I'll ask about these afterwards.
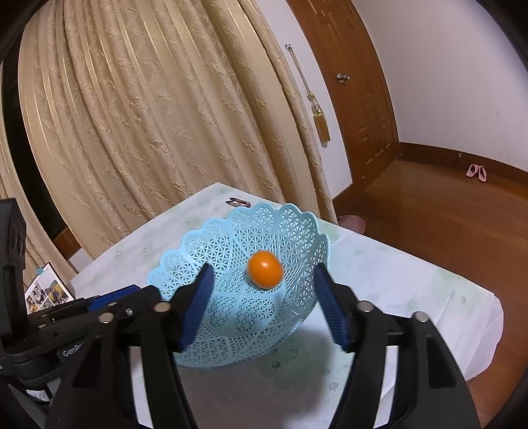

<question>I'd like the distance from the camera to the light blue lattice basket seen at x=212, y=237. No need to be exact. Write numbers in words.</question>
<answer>two hundred eighty-one millimetres</answer>
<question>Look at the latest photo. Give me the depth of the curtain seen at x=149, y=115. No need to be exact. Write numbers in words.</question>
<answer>five hundred eighty-one millimetres</answer>
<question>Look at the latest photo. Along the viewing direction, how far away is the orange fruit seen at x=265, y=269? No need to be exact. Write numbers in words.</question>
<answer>one hundred ninety-nine millimetres</answer>
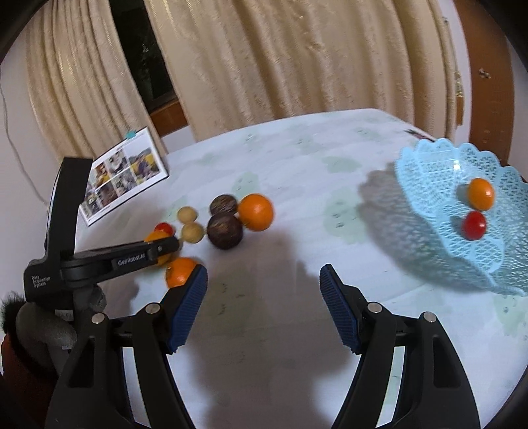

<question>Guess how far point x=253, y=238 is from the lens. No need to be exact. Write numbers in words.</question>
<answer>two hundred sixteen millimetres</answer>
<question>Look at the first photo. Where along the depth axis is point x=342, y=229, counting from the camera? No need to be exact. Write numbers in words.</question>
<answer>two hundred fifty-two millimetres</answer>
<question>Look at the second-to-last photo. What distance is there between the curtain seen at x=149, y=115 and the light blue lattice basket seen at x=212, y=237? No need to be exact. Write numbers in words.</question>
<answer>five hundred ninety-five millimetres</answer>
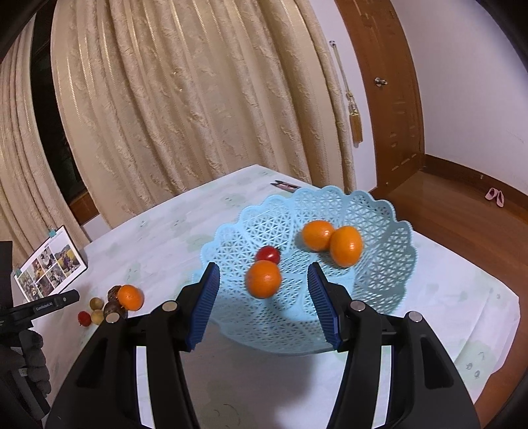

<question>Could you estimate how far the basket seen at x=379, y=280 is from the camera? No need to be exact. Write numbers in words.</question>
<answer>one hundred fifty-eight millimetres</answer>
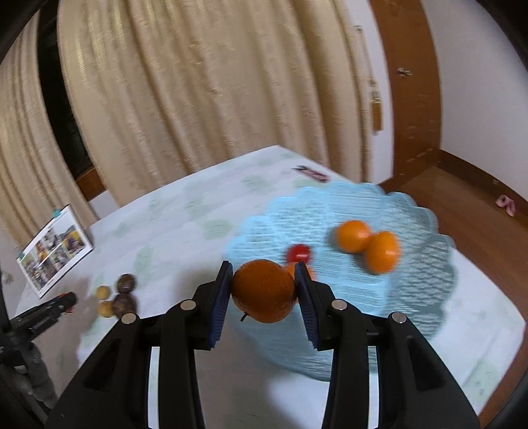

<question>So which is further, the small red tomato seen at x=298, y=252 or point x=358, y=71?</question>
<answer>point x=358, y=71</answer>
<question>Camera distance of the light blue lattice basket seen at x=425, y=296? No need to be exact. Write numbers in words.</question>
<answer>one hundred nineteen millimetres</answer>
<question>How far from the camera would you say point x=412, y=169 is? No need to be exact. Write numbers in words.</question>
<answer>one thousand four hundred eight millimetres</answer>
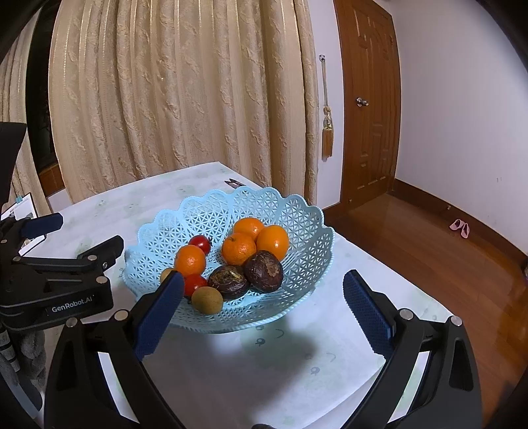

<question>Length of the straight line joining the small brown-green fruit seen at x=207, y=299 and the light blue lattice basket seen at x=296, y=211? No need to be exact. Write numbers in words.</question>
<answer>one hundred forty-six millimetres</answer>
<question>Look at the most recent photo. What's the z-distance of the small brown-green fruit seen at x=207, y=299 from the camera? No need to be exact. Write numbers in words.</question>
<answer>one hundred sixty millimetres</answer>
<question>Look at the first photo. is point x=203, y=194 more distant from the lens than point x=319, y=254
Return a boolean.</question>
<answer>true</answer>
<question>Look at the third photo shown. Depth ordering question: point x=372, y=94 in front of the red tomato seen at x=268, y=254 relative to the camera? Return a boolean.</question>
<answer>false</answer>
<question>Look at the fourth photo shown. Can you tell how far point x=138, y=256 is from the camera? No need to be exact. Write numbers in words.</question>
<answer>three hundred twenty millimetres</answer>
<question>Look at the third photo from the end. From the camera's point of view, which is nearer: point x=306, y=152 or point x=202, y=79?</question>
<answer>point x=202, y=79</answer>
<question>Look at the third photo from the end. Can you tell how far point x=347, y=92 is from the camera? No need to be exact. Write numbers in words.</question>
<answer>nine hundred eighty-two millimetres</answer>
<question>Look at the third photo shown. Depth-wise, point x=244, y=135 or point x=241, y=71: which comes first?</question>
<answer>point x=241, y=71</answer>
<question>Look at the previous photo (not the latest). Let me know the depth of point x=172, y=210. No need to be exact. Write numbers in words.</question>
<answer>four hundred twenty-five millimetres</answer>
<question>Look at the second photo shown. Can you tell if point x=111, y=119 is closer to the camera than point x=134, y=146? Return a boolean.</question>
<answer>false</answer>
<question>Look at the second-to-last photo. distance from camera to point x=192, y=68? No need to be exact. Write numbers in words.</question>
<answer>five hundred forty-one millimetres</answer>
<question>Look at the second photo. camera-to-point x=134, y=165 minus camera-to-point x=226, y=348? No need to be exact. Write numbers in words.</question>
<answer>two hundred eighty-nine millimetres</answer>
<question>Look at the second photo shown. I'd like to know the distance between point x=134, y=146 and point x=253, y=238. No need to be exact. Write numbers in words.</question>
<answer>four hundred nine millimetres</answer>
